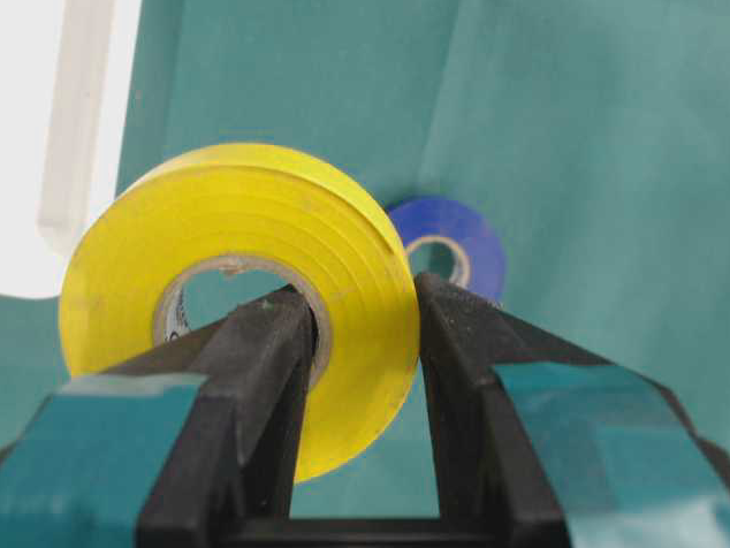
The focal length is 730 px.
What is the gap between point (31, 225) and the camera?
35.6 centimetres

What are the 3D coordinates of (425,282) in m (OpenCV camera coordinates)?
(0.012, 0.002, 0.151)

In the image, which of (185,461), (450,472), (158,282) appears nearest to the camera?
(185,461)

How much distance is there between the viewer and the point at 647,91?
390mm

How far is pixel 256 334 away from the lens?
0.113 meters

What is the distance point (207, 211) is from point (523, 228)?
11.12 inches

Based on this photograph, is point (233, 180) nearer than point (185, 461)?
No

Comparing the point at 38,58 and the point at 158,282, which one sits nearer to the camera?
the point at 158,282

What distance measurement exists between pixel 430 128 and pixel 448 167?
2.2 centimetres

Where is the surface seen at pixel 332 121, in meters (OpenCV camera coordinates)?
(-0.017, -0.077, 0.369)

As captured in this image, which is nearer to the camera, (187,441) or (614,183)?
(187,441)

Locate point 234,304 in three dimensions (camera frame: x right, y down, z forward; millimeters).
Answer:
(-68, 16, 378)

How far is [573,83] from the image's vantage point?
383 mm

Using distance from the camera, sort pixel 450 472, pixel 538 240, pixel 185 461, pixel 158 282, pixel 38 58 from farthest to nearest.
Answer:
pixel 538 240 → pixel 38 58 → pixel 158 282 → pixel 450 472 → pixel 185 461

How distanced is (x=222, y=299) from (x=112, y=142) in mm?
100

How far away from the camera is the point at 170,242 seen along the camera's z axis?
137 mm

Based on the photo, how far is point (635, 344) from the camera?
0.415 metres

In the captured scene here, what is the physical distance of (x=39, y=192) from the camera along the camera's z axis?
0.354 metres

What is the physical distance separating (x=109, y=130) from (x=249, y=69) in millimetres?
79

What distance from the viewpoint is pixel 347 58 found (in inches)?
14.36

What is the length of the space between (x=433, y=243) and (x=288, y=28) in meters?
0.131

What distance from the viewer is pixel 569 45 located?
379 millimetres

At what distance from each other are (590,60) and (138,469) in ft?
1.195
